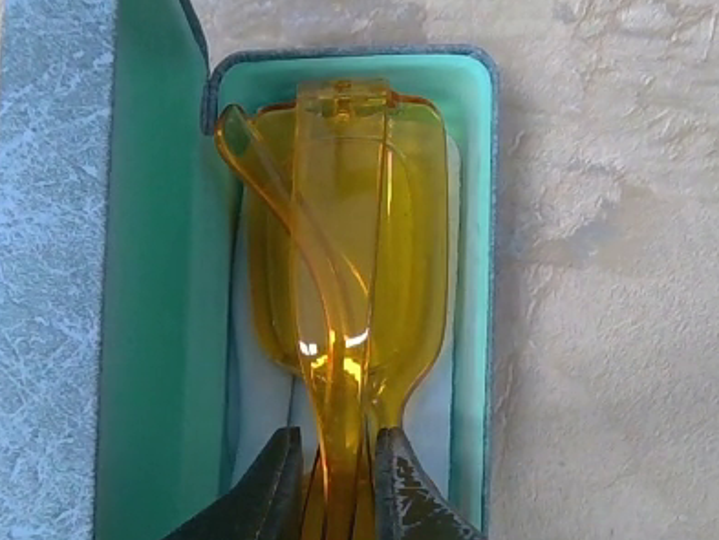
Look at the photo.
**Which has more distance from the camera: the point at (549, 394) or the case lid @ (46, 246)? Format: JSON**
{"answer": "point at (549, 394)"}

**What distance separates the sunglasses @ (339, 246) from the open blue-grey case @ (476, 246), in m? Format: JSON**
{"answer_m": 0.031}

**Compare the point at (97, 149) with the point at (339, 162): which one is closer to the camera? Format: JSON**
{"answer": "point at (97, 149)"}

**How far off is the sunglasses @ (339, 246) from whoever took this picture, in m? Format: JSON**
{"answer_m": 0.163}

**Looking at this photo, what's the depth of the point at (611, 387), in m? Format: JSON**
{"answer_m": 0.163}

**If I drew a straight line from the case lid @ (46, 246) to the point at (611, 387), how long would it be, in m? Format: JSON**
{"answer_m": 0.124}

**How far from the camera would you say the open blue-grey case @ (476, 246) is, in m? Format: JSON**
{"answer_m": 0.163}

